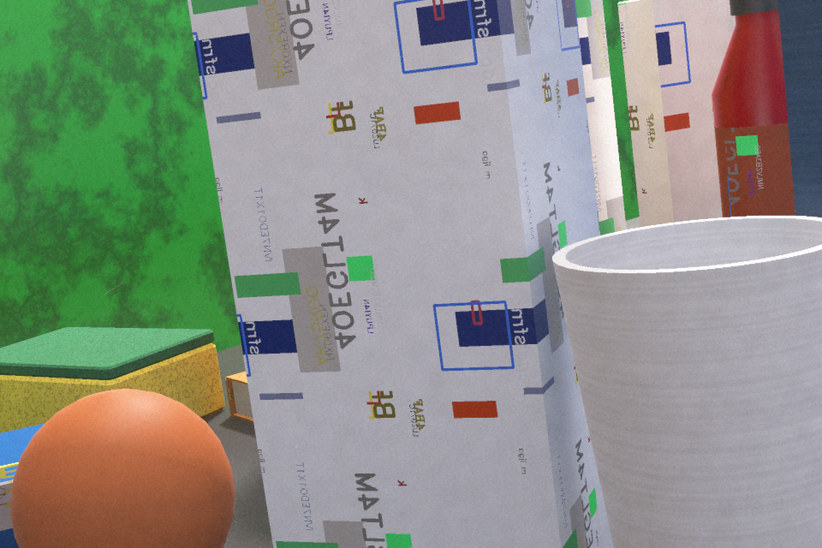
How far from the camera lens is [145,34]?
1.075m

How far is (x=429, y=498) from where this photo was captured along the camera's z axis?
32.1cm

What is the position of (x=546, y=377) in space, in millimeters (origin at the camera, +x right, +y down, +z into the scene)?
(32, 25, 307)

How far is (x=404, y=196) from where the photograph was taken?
0.307 m

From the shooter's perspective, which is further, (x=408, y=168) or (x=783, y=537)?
(x=408, y=168)

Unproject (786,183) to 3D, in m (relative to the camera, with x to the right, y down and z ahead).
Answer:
(0.183, -0.044, 0.627)

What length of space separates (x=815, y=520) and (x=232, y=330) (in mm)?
907

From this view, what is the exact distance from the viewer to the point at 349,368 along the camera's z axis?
12.67 inches

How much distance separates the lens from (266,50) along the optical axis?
312 millimetres

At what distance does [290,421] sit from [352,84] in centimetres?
8.8

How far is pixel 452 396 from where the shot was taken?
0.313 m

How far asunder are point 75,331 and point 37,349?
36mm

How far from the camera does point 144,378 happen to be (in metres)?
0.574

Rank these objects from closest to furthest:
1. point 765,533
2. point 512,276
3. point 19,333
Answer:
1. point 765,533
2. point 512,276
3. point 19,333

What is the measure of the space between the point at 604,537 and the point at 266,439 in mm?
94

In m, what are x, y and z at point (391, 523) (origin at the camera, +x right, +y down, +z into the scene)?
(-0.005, 0.063, 0.326)

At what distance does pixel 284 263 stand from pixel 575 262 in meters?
0.073

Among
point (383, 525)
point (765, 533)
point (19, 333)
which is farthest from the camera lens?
point (19, 333)

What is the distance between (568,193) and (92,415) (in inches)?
6.01

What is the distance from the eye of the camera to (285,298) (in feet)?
1.065

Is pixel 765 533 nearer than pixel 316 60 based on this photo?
Yes

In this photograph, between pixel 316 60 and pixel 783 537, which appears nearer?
pixel 783 537

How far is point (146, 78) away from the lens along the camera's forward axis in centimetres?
107.7
